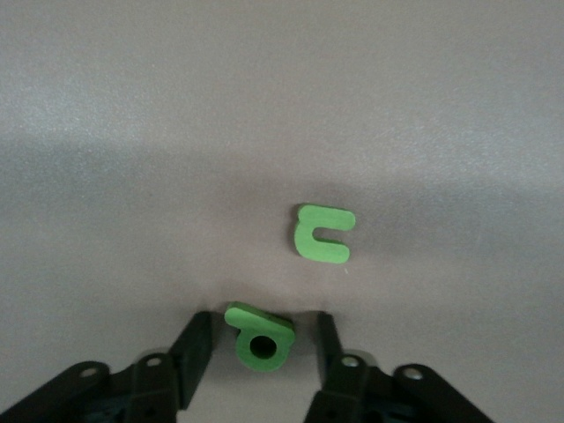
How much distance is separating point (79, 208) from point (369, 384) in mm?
131

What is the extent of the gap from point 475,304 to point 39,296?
0.19 meters

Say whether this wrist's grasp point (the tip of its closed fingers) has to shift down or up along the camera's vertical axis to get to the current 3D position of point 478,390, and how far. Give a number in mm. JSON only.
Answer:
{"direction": "down", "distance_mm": 21}

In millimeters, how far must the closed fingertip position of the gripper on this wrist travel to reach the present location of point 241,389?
22

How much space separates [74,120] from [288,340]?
12.7 centimetres

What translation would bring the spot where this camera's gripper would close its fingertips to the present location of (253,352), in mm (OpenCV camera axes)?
(-3, -3, -18)

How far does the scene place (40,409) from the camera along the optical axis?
0.299ft

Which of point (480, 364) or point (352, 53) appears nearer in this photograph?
point (352, 53)

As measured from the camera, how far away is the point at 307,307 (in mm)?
151

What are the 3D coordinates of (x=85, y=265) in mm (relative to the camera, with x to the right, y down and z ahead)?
(-85, 22, 145)

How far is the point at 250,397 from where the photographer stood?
0.16 metres

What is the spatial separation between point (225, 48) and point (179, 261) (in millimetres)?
90

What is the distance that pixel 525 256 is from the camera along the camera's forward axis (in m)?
0.15

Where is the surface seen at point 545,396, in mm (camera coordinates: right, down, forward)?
(124, 86, 162)

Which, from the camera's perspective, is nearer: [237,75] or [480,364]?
[237,75]

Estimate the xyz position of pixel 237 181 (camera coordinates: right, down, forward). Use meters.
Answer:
(-0.020, -0.014, 0.143)

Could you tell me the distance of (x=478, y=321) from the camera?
15.5 centimetres

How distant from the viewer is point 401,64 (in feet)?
0.46

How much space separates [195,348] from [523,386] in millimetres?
154

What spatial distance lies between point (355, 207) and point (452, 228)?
0.146ft

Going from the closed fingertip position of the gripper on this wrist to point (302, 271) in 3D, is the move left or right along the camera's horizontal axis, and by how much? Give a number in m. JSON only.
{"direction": "right", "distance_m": 0.018}

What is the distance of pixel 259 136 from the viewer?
0.14 metres

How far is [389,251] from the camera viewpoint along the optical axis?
0.15 meters

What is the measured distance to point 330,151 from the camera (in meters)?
0.14
